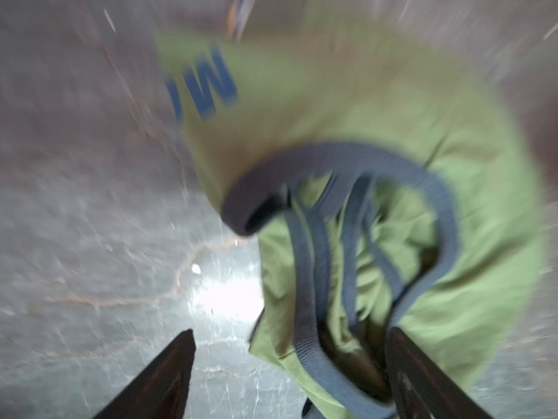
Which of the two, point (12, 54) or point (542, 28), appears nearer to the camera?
point (12, 54)

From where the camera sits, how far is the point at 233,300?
20.9 cm

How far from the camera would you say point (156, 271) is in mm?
197

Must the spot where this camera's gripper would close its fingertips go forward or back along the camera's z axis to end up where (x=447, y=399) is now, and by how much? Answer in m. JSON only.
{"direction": "back", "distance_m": 0.035}

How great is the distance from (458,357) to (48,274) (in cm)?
33.7

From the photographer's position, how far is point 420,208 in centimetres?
17.3

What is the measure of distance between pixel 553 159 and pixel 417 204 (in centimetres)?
22.6

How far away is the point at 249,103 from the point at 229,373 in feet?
0.694

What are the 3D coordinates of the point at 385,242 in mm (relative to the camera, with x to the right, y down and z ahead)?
(89, 25, 192)

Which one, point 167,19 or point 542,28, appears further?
point 542,28

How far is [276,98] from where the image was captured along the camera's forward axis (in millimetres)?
142

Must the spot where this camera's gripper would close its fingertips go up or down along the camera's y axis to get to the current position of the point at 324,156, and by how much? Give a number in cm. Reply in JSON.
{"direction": "up", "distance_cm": 8.0}

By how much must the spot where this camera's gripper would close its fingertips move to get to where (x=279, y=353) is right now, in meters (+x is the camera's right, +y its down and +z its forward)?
(-0.003, 0.048, 0.078)

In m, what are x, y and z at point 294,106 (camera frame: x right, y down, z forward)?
(0.010, -0.058, 0.141)

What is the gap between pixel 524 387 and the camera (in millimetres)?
275

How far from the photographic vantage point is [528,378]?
0.275 meters

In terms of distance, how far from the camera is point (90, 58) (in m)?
0.176

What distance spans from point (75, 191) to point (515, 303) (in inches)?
14.70

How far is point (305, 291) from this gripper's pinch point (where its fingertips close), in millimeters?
83

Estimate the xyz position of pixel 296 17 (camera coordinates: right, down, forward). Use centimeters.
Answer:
(1.6, -14.9, 19.4)

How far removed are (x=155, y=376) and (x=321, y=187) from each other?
0.125m

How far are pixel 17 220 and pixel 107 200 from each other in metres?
0.060

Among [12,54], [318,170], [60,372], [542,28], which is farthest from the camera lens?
[542,28]

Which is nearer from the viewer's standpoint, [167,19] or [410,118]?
[410,118]

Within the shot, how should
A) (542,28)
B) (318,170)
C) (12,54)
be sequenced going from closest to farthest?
(318,170) < (12,54) < (542,28)

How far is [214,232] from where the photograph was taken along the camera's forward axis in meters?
0.201

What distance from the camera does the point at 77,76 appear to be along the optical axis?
0.578 feet
